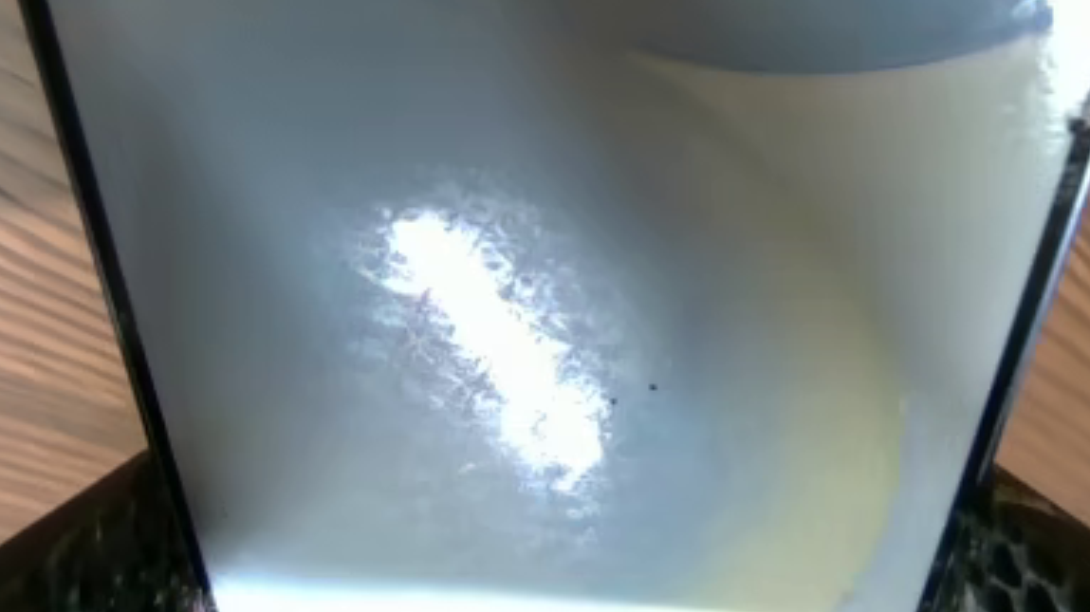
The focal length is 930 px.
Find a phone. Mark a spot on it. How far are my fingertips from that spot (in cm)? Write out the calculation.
Where the fingertips would meet: at (574, 502), depth ≈ 9.5 cm
Phone: at (590, 4), depth ≈ 6.3 cm
Ahead = object depth − fingertip depth = 6.3 − 9.5 = -3.2 cm
Right of the fingertips ≈ 0.1 cm
Down from the fingertips ≈ -4.5 cm
Straight-line distance = √(ahead² + right² + down²) = √((-3.2)² + 0.1² + (-4.5)²) = 5.5 cm
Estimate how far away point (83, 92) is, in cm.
6.7
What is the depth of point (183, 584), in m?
0.088
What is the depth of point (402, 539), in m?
0.090
